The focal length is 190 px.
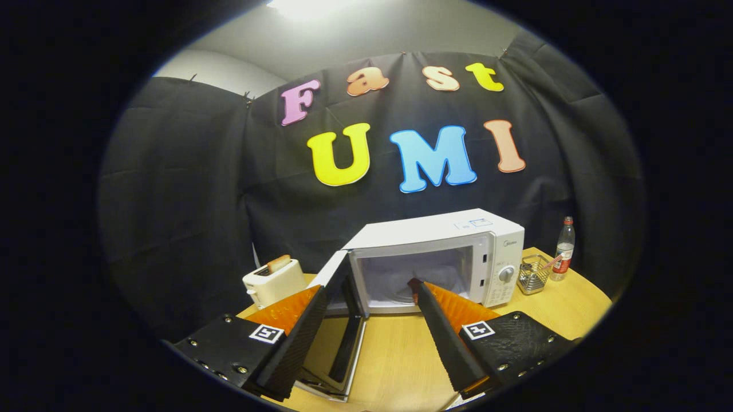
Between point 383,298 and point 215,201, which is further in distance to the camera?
point 215,201

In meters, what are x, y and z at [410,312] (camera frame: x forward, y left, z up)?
(0.374, -0.091, -0.264)

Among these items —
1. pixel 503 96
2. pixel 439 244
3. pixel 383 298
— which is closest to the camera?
pixel 439 244

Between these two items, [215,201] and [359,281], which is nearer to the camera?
[359,281]

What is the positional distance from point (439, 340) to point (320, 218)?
0.80 meters

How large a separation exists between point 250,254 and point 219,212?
309mm

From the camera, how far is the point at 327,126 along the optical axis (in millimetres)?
807

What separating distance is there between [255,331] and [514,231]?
0.39 meters

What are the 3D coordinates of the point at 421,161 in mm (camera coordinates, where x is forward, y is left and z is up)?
(739, -209, 252)

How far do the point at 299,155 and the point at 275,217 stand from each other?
369mm

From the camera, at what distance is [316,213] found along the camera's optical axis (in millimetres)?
831

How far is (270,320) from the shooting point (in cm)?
8.1

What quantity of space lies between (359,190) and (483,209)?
0.55 metres

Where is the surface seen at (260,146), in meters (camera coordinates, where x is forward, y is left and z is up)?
(0.832, 0.605, 0.417)

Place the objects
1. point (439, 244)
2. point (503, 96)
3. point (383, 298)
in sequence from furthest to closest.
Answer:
point (503, 96) → point (383, 298) → point (439, 244)

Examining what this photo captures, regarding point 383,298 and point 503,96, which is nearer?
point 383,298

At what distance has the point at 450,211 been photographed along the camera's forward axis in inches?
28.97

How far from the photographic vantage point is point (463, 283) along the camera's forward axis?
1.342 feet

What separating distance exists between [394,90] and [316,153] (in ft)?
1.75

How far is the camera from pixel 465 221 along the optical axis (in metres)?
0.41

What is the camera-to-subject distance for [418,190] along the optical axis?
0.76 metres

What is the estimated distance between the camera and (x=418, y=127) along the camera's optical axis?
0.73 m

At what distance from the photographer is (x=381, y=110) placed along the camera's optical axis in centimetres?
75.5
